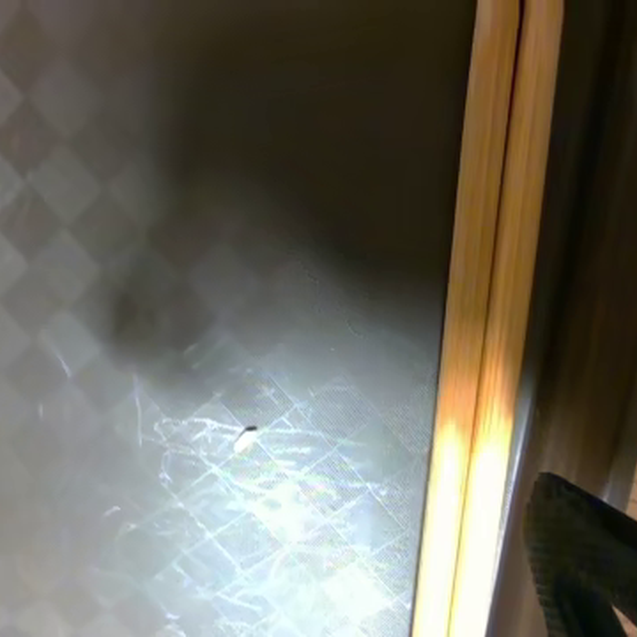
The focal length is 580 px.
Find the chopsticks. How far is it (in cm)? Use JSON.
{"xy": [499, 266], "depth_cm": 10.6}
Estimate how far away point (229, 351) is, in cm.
12.6
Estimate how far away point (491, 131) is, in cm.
10.2
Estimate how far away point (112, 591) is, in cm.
14.6
